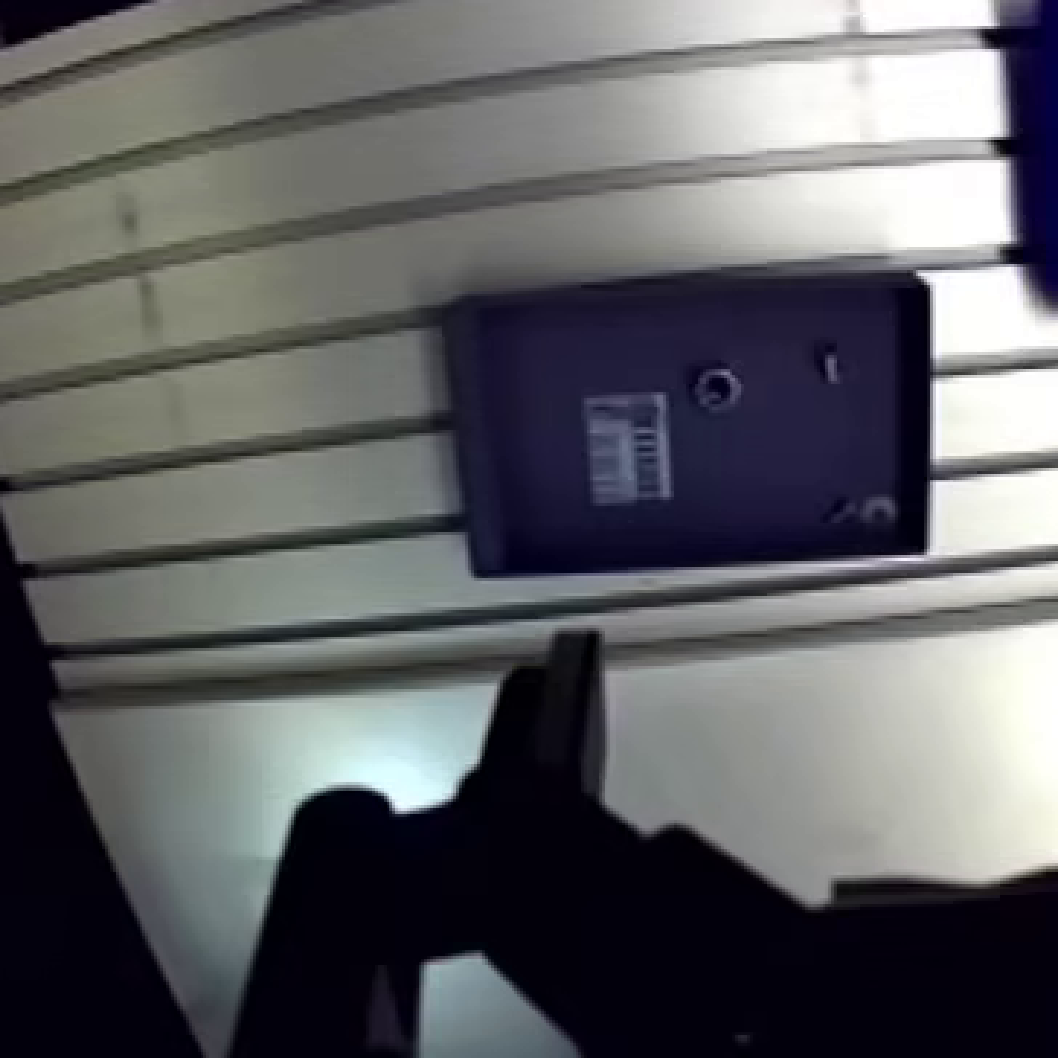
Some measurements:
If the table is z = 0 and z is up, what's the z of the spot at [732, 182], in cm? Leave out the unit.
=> 0.0
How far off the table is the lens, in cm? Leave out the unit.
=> 49.6
